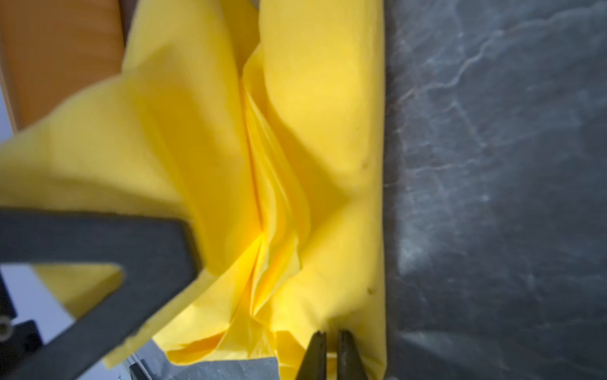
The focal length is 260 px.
Q1. Give the depth of point (126, 63) relative to the camera. Report lengths in cm. A rough figure will do.
A1. roughly 8 centimeters

Q2. Give the 3D distance separating point (292, 125) and point (382, 262). Report lengths in cm. A rough figure will do.
A2. roughly 5 centimeters

Q3. Could you estimate how far point (292, 125) is from the camera (cm)? A rough figure will do.
A3. roughly 8 centimeters

Q4. Does point (29, 323) appear deeper in the image than point (561, 364)? Write 1 for yes and 0 for no.
A4. 1

Q5. What's the camera's distance to point (494, 82) (cm)? A rough figure will do.
A5. roughly 6 centimeters

Q6. depth from camera for point (404, 228)
Report lengths in cm. A rough figure will do.
A6. roughly 8 centimeters

Q7. Estimate how far from the lens point (382, 262) is. Report lengths in cm. A rough figure will do.
A7. roughly 8 centimeters

